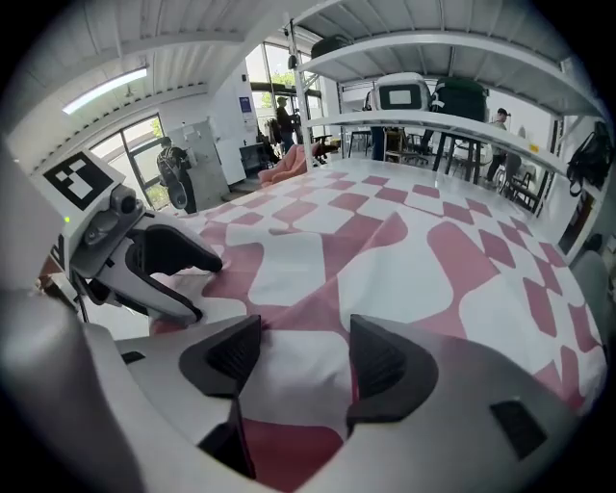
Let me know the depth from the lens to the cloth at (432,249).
Its depth is about 0.151 m.

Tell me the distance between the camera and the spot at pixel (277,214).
0.277 m.

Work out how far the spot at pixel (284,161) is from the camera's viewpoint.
Maybe 1.914 m.

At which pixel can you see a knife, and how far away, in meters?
I don't see any knife in this image.

